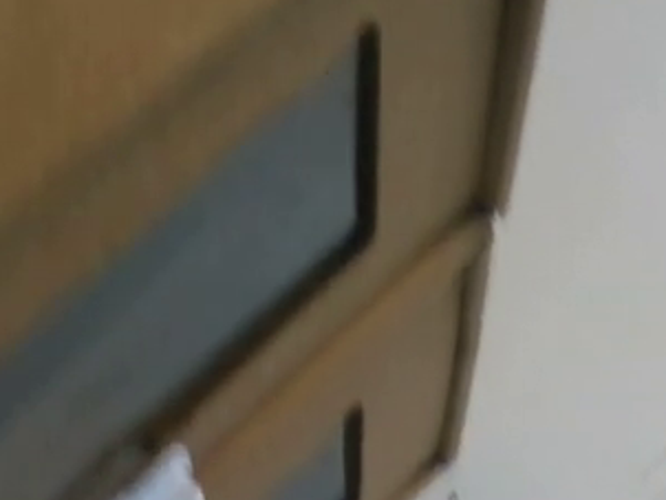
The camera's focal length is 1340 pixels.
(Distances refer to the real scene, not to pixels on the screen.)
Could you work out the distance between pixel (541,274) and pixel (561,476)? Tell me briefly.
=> 9.2 cm or so.
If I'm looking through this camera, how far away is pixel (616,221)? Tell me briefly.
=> The camera is 57.1 cm from pixel (616,221).
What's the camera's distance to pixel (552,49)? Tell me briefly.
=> Its depth is about 62.8 cm.
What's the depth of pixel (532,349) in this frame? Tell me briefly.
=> About 53.6 cm.
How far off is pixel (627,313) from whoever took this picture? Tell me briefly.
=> Depth: 54.4 cm.
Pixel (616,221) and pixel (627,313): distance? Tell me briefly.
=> Roughly 4.6 cm in a straight line.
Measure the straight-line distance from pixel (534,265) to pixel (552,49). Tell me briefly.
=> It comes to 12.2 cm.
